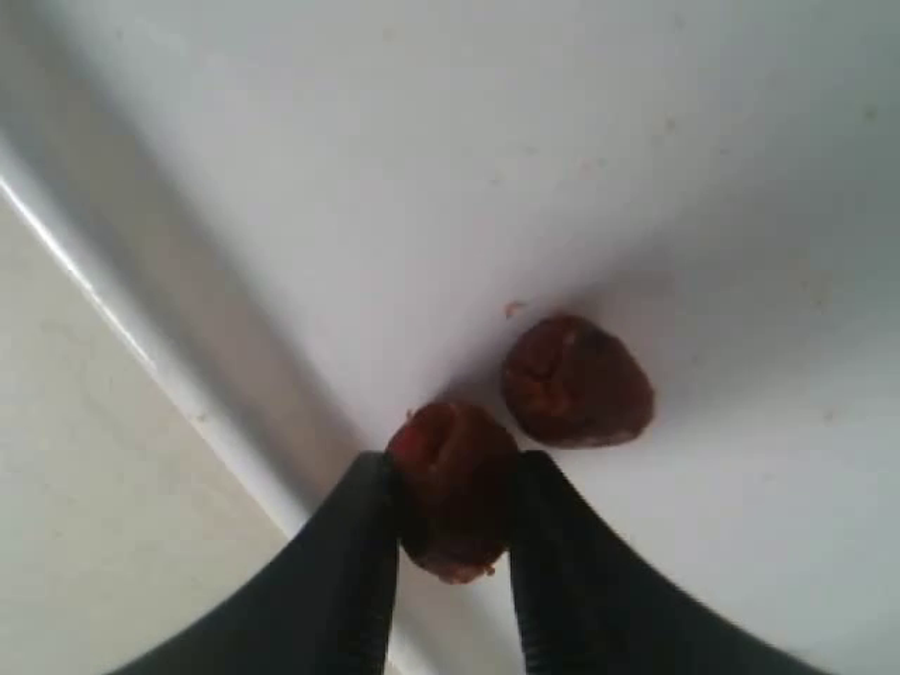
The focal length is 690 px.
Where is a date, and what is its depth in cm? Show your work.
Position in the image: (453, 485)
Endpoints: (445, 401), (474, 579)
Size in the image = √((474 − 445)² + (579 − 401)²) = 180 px
Actual size ≈ 3.0 cm
Distance from the camera = focal length × actual size ÷ size in the image = 690 × 3.0 ÷ 180 = 11.5 cm
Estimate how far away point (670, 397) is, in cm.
13.3
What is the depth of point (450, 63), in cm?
10.8
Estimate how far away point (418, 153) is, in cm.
11.3
